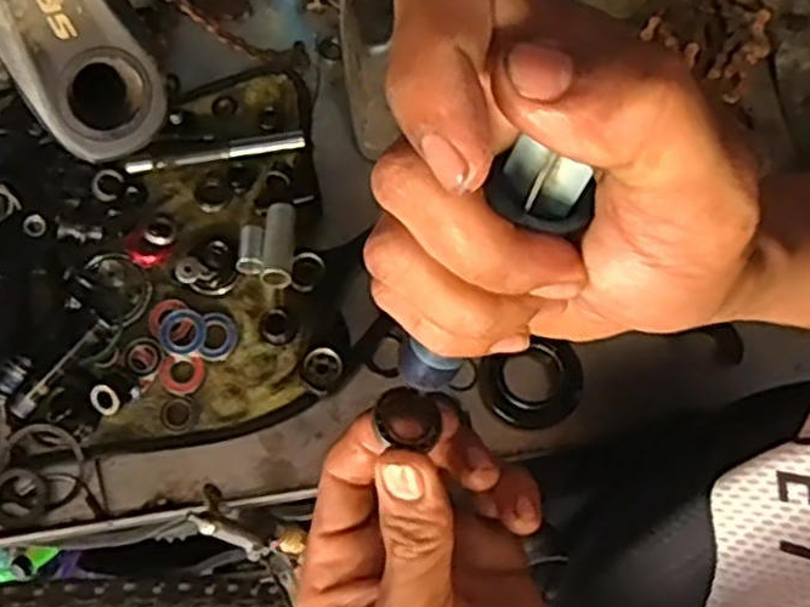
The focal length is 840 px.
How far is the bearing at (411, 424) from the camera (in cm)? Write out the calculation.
Endpoints: (372, 419), (442, 419)
True size: about 2.3 cm
Apparent size = 442 - 372 = 70 px
Distance from the camera = focal length * true size / apparent size = 840 * 2.3 / 70 = 27.6 cm
